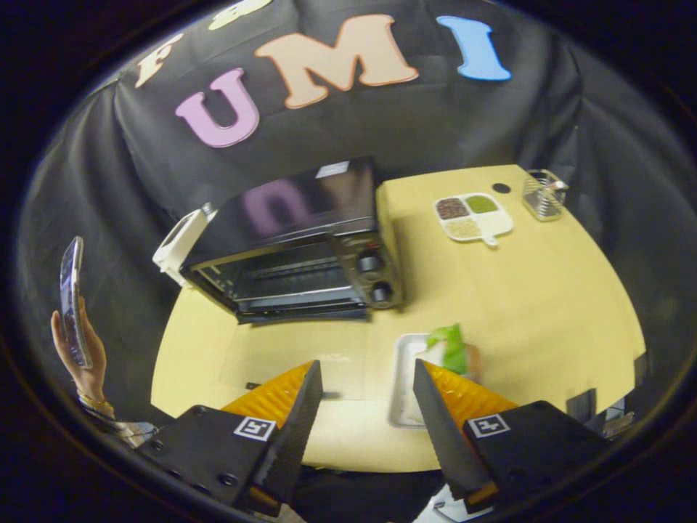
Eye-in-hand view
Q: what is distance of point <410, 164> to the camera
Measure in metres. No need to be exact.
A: Approximately 0.65 m
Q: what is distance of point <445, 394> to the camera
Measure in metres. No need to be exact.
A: Approximately 0.09 m
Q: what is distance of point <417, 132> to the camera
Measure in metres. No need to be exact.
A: Approximately 0.56 m
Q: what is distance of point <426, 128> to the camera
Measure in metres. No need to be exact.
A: Approximately 0.55 m
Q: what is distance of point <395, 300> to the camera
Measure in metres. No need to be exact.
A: Approximately 0.34 m
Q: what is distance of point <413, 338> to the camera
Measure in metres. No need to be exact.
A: Approximately 0.29 m
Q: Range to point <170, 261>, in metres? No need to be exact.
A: Approximately 0.52 m
